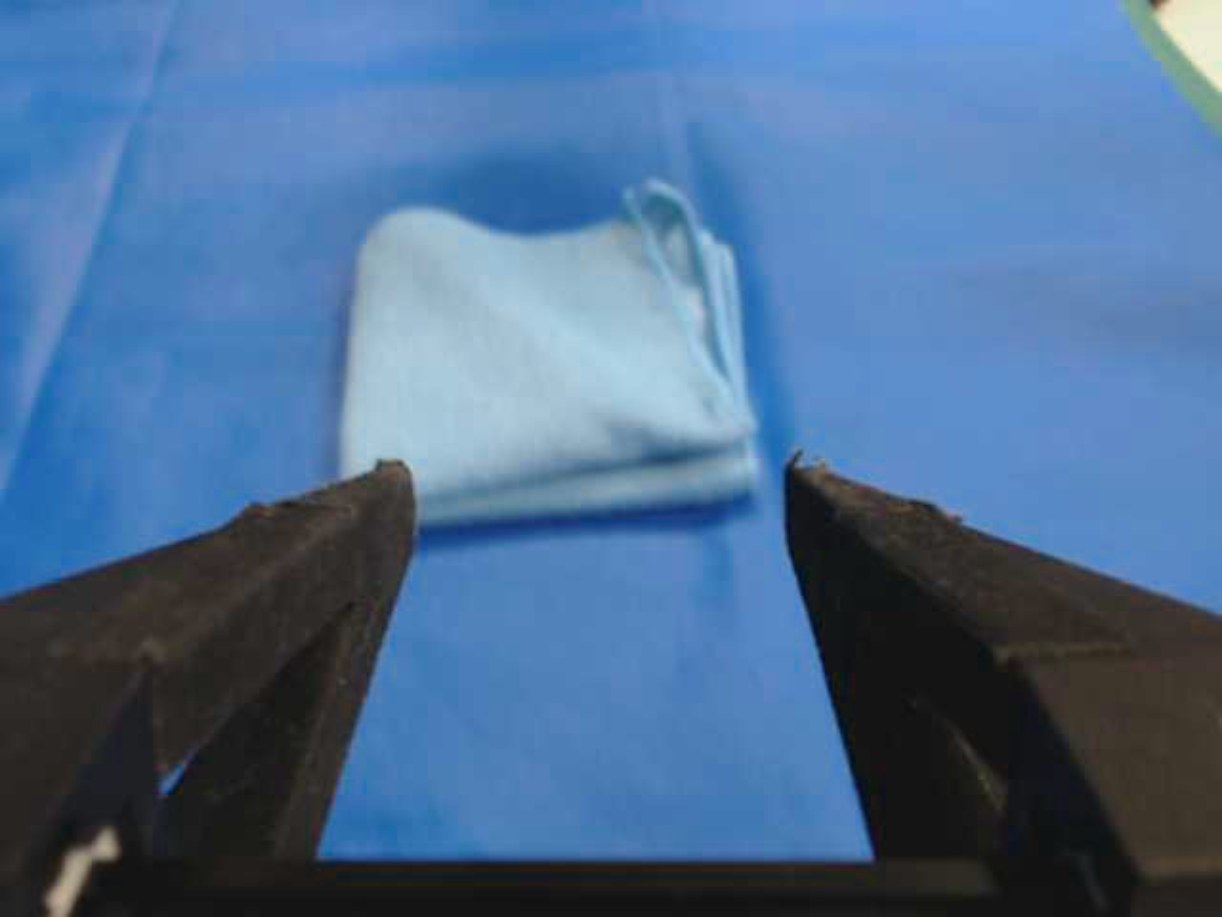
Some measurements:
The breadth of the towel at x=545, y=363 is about 15 cm.
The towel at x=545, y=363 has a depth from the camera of 45 cm.
